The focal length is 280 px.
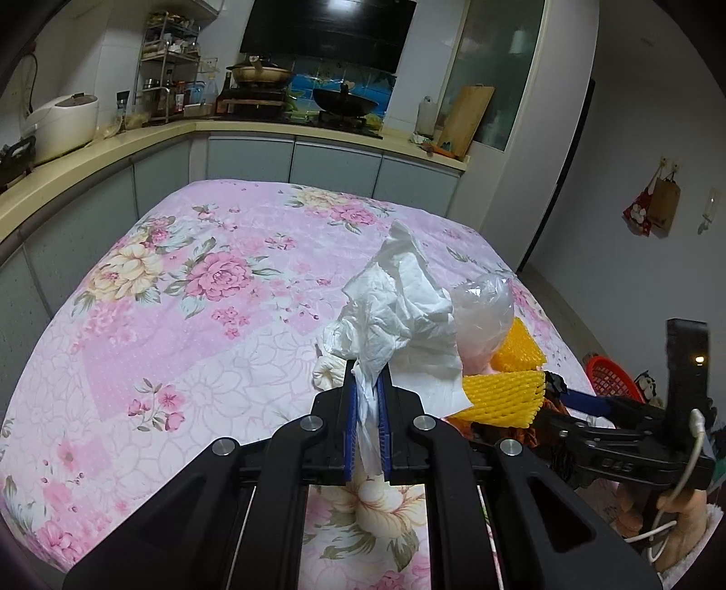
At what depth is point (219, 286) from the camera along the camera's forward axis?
0.855 ft

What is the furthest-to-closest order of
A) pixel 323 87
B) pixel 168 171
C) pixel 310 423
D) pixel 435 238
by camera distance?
pixel 323 87
pixel 168 171
pixel 435 238
pixel 310 423

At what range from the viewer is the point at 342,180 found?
1079mm

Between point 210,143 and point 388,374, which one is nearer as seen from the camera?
point 388,374

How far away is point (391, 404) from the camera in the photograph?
0.084 m

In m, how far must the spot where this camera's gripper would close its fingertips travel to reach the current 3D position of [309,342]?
0.116

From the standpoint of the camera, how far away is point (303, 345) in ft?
0.764

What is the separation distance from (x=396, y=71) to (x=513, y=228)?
3.643 ft

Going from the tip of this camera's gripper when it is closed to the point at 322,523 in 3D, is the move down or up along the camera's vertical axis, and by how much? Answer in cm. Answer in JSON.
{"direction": "down", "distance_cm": 9.3}

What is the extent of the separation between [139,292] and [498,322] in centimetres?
34.1

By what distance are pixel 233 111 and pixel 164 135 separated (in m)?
0.647

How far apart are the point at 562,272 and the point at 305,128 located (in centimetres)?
219.3

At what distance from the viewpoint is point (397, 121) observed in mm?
1395

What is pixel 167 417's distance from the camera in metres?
0.147

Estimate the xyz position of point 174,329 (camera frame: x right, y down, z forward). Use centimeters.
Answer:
(-16.5, 2.4, 20.6)

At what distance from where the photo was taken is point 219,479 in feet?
0.159

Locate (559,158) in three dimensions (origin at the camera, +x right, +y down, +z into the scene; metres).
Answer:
(0.813, -0.592, 0.828)

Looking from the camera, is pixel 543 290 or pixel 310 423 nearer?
pixel 310 423

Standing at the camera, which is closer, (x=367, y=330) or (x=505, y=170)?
(x=367, y=330)

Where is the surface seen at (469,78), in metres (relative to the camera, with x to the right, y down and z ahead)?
(0.555, -1.153, 1.016)

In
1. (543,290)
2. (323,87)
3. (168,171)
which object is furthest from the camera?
(543,290)

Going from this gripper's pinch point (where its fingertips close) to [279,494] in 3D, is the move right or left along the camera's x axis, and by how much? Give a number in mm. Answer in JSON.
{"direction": "left", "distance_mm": 17}

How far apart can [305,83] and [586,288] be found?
2390mm

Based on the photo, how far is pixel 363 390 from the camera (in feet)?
0.343

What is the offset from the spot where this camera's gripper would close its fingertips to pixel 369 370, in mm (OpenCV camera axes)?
(3, -8, -23)

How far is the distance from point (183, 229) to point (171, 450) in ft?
0.976

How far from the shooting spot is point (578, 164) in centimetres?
159.5
